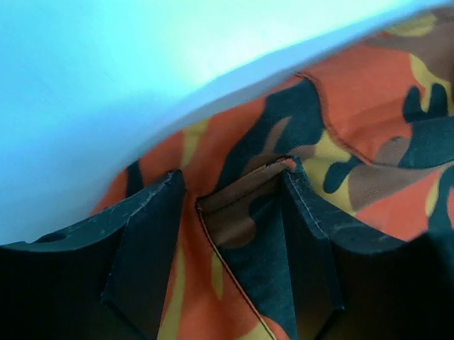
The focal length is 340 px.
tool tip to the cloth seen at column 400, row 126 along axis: 3.6 centimetres
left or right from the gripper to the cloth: right
